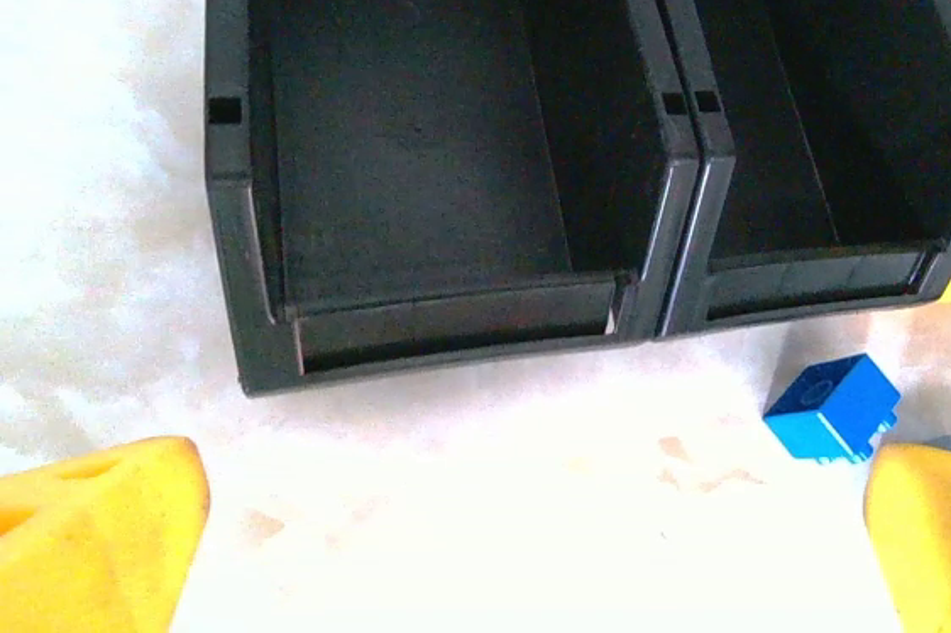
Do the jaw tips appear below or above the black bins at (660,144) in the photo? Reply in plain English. The jaw tips appear below the black bins at (660,144) in the photo.
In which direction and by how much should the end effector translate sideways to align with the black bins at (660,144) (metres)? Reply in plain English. For the fingers to line up with the black bins at (660,144), the hand should shift 0.033 metres right.
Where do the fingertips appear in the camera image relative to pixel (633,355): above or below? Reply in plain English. The fingertips appear below pixel (633,355) in the camera image.
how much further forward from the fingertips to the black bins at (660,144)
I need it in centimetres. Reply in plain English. The forward distance from the fingertips along the gripper's pointing direction to the black bins at (660,144) is 10.1 centimetres.
